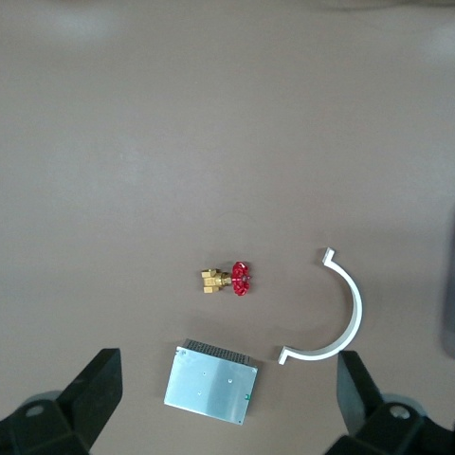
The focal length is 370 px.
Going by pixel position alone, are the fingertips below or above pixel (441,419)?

above

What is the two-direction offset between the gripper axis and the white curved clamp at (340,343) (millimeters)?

148 mm right; 148 mm down

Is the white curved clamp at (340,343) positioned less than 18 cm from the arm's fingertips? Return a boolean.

false

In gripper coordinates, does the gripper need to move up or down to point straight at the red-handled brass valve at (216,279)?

down

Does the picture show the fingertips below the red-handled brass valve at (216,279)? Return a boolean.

true

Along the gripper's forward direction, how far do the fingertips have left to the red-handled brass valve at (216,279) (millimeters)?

404 mm

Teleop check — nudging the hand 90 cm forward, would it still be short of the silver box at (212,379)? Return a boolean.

false

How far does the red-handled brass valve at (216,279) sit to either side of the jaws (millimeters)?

46 mm left

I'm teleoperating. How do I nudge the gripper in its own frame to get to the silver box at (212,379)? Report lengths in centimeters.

5.2 cm left; 20.3 cm down; 38.8 cm forward

